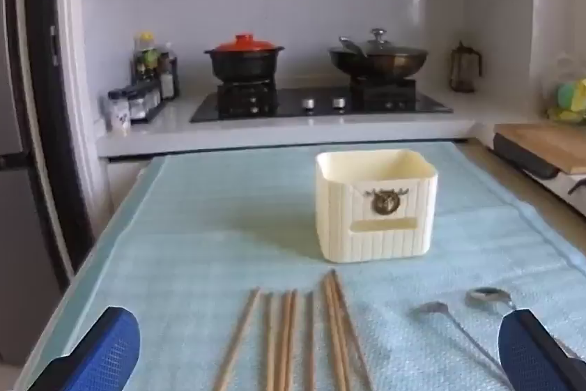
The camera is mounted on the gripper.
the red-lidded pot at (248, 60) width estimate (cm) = 20.0
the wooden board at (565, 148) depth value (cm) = 83.4
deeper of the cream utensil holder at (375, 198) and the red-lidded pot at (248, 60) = red-lidded pot
